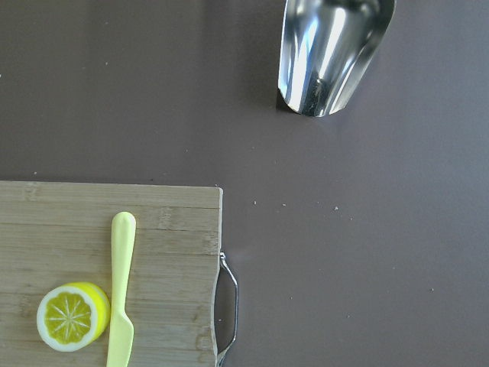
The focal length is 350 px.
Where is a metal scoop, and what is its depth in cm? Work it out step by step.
Location: (331, 37)
Opposite edges: (280, 52), (371, 59)
Size in the image = √((371 − 280)² + (59 − 52)²) = 91 px
Real size ≈ 8.5 cm
Distance = focal length × real size / size in the image = 350 × 8.5 / 91 = 32.7 cm
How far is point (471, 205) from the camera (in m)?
0.348
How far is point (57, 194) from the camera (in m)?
0.344
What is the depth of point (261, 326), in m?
0.349
